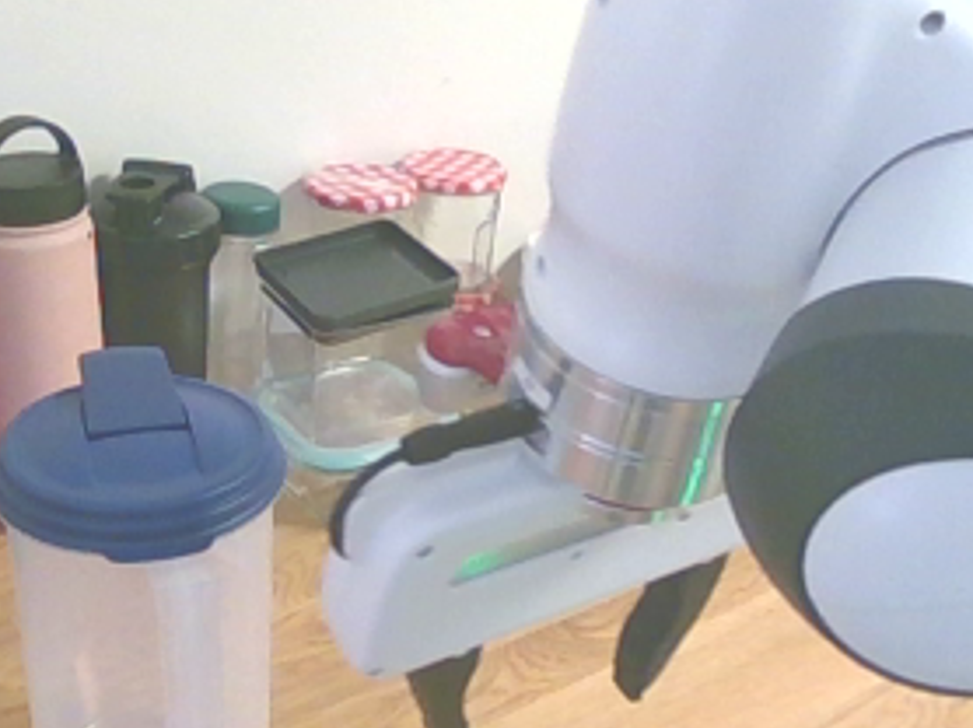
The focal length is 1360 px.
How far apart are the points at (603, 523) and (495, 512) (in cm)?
5.4
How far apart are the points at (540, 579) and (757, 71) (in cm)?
20.2
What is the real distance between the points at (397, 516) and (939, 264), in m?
0.184
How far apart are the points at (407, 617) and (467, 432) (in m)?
0.067
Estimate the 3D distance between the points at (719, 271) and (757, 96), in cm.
5.1
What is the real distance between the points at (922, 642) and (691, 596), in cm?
24.7
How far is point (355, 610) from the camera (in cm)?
44.2
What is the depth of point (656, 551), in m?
0.485
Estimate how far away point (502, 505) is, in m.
0.423
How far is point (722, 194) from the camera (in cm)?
34.5
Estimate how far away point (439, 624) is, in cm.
45.0
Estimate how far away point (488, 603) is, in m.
0.456
